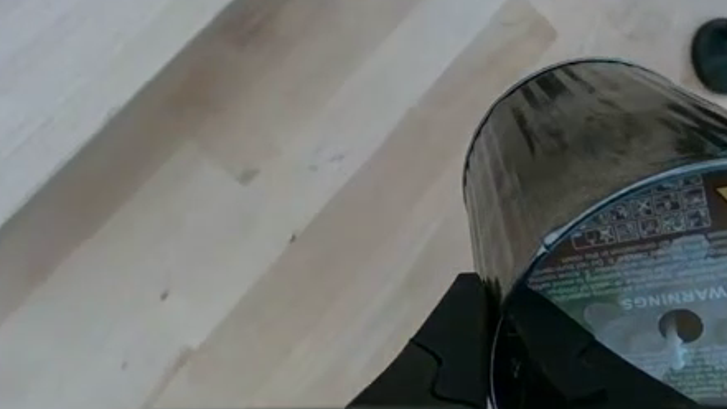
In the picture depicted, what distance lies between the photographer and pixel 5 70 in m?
0.203

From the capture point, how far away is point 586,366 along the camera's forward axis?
64 millimetres

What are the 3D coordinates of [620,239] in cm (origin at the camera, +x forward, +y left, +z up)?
(10.7, -5.4, -0.8)

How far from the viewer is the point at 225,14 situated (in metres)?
0.222

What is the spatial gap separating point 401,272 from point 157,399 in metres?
0.173

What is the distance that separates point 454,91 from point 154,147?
0.681 ft

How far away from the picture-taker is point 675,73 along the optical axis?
433 mm

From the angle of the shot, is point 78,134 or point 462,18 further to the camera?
point 462,18

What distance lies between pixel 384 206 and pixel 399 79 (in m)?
0.092

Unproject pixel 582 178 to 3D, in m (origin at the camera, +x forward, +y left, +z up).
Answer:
(0.088, -0.038, 0.004)

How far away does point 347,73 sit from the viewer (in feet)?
1.235

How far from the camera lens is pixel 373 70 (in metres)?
0.380

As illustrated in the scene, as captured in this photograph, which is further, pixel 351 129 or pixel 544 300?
pixel 351 129

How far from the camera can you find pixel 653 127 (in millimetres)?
95

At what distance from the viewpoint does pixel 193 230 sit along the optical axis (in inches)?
13.96

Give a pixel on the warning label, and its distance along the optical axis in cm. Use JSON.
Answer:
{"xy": [688, 307], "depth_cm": 10.8}

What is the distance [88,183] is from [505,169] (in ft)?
0.997

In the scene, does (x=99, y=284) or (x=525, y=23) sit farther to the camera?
(x=525, y=23)
